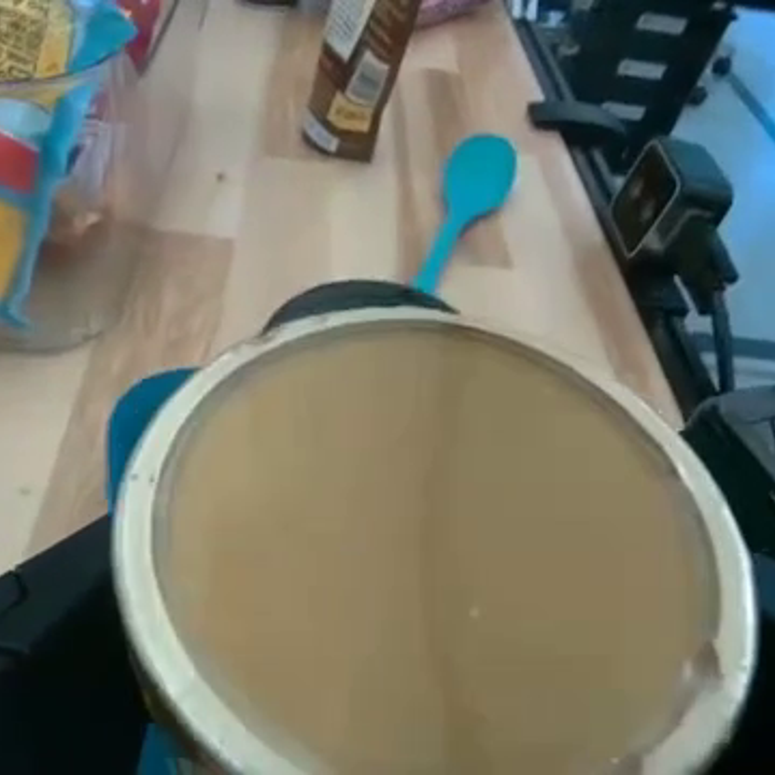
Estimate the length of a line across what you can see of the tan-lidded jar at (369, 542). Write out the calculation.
Real span ≈ 6.1 cm
Edge pixels: (117, 542), (741, 542)
Span in pixels = 741 - 117 = 624 px
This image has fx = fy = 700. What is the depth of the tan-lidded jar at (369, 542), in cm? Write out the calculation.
Distance from the camera = focal length × real span / span in pixels = 700 × 6.1 / 624 = 6.8 cm
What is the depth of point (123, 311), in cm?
27.9
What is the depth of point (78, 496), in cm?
22.1
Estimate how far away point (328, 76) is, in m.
0.362
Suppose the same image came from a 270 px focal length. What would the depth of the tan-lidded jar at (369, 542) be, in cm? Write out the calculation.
Distance from the camera = focal length × real span / span in pixels = 270 × 6.1 / 624 = 2.6 cm
